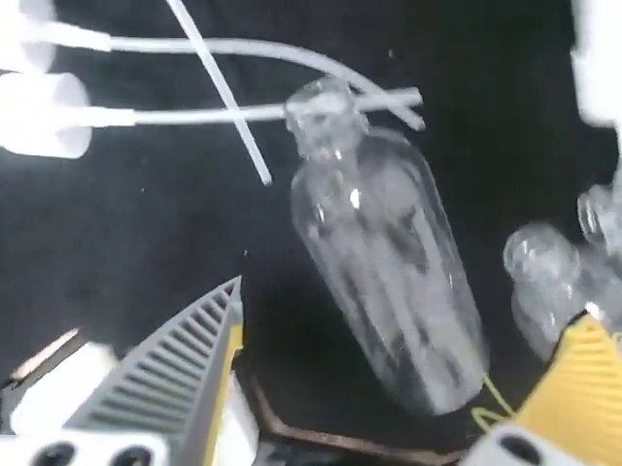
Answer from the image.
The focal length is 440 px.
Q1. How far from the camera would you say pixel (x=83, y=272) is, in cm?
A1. 19.6 centimetres

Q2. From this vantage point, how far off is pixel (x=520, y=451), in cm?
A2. 7.2 centimetres

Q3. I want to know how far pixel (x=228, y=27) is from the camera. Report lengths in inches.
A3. 6.0 inches

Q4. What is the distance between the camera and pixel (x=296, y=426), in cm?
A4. 22.9 centimetres

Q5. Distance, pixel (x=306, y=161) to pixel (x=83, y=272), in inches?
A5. 4.4 inches

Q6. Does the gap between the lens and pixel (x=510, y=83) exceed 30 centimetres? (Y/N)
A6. N

